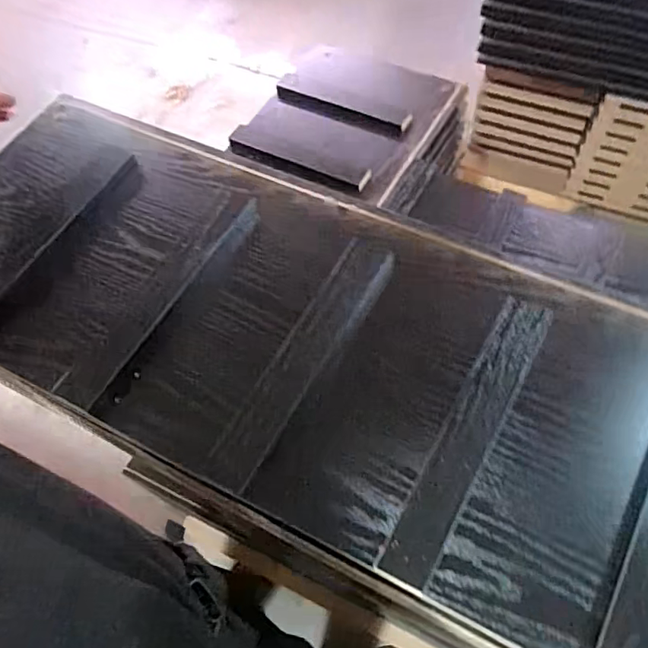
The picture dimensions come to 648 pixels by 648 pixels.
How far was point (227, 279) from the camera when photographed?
0.60m

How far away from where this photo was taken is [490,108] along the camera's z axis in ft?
5.98

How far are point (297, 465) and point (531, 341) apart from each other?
256 mm

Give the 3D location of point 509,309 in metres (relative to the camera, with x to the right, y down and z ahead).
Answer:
(0.188, -0.011, 0.529)

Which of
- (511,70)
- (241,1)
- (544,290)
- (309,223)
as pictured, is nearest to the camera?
(544,290)

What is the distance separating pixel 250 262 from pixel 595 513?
43.0 cm

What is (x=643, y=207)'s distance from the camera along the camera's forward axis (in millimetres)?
1685

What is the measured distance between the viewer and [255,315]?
575 mm

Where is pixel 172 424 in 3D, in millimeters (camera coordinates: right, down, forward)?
(-146, 101, 516)

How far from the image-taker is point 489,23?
1.57 metres

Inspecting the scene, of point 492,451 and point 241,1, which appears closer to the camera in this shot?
point 492,451

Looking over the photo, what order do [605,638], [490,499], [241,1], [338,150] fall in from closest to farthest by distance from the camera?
[605,638] → [490,499] → [338,150] → [241,1]

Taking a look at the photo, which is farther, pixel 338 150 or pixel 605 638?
pixel 338 150

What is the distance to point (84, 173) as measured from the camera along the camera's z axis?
0.72 meters

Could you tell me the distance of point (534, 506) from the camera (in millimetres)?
435

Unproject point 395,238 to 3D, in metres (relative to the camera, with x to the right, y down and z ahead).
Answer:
(0.081, -0.089, 0.605)

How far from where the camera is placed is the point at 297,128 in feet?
3.81

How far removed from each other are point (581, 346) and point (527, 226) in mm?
480

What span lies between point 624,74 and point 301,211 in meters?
1.30

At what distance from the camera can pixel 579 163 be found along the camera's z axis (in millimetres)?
1709

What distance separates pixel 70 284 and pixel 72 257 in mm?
37

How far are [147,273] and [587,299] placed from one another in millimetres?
473

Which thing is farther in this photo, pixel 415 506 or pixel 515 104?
pixel 515 104
